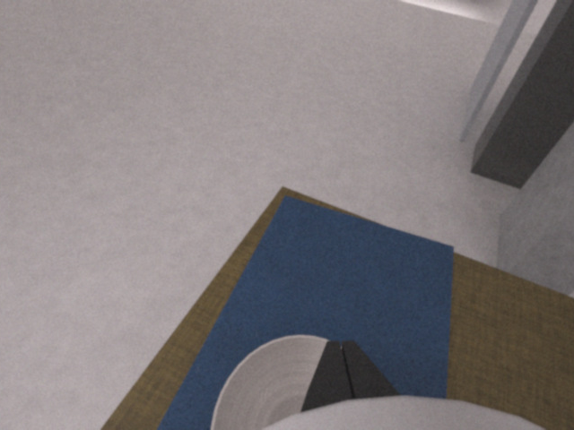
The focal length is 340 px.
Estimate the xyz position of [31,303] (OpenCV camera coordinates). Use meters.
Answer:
(-0.921, 0.321, 1.311)

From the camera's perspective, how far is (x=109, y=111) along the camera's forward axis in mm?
2115

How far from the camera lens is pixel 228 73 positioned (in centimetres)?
248.9

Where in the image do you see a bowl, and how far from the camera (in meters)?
(268, 384), 0.427 meters

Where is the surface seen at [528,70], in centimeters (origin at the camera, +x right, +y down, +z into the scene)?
(111.4, -66.8, 144.8)

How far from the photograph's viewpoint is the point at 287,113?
219.2 centimetres

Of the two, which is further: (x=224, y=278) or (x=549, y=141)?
(x=549, y=141)

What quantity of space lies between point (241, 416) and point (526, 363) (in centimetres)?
40.7

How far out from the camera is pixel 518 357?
0.466m

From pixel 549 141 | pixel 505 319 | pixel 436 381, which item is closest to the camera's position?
pixel 436 381

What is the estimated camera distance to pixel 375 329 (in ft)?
1.604

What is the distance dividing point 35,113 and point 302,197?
2107 mm

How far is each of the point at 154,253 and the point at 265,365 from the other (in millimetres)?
1164

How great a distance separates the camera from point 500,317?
0.506 meters

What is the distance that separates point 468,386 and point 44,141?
221.5 cm

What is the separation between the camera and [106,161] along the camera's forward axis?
1.824 m

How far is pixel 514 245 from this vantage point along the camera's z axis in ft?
4.414
